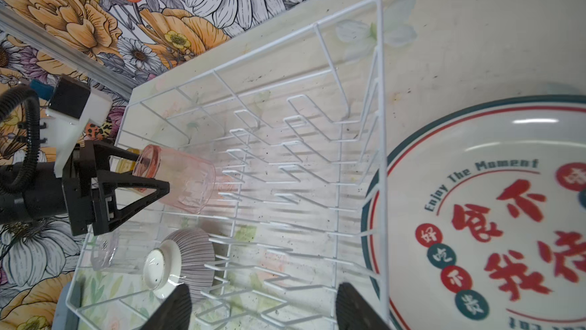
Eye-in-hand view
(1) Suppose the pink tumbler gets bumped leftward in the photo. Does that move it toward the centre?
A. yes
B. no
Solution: B
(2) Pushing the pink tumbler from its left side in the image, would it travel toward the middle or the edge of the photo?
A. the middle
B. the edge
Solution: A
